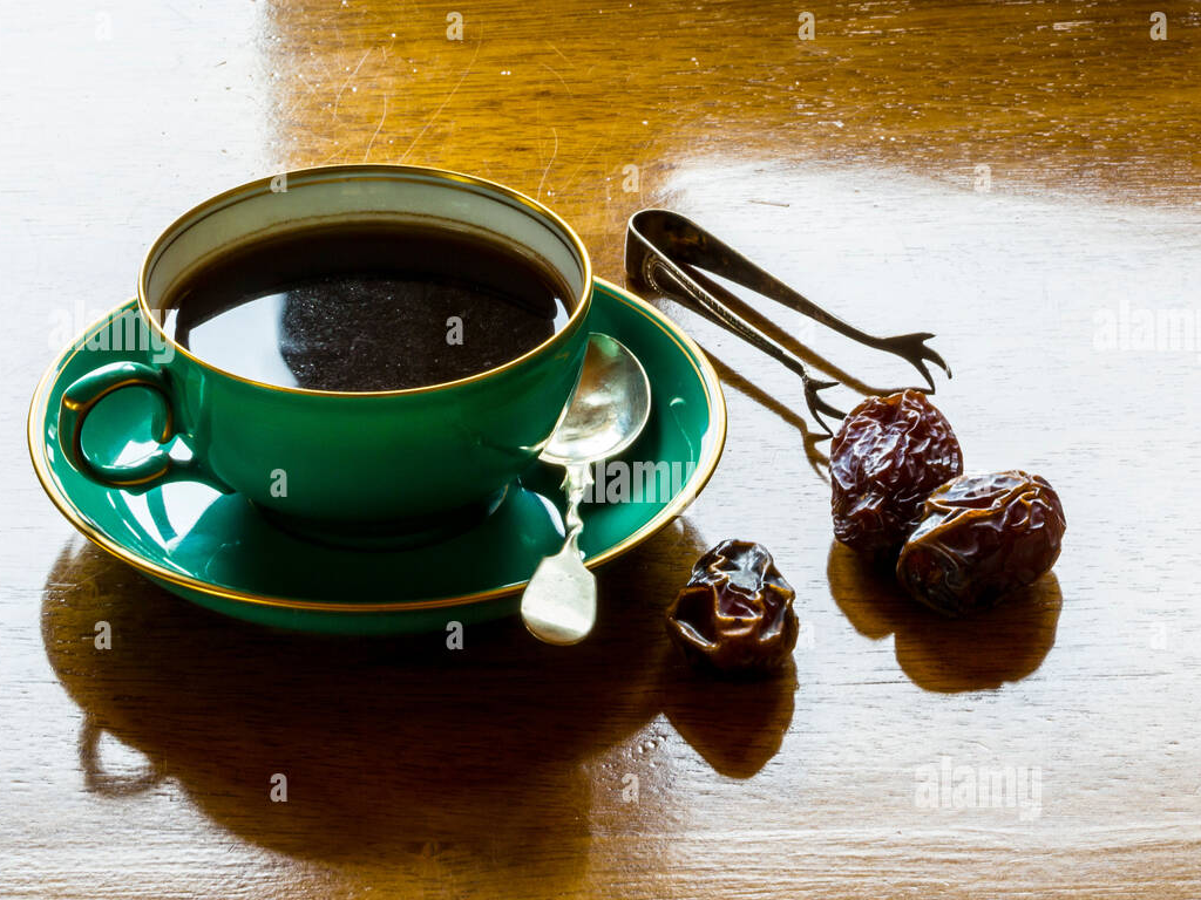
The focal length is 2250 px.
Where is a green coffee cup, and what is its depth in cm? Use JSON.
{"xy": [346, 430], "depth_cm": 42.3}
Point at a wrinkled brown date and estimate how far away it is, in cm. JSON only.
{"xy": [889, 469], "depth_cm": 46.0}
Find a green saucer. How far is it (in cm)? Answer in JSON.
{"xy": [364, 579], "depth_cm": 44.6}
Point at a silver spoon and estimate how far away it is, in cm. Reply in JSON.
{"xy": [576, 452], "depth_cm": 48.1}
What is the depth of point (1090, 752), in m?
0.43
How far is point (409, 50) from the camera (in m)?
0.67
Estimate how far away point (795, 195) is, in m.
0.59
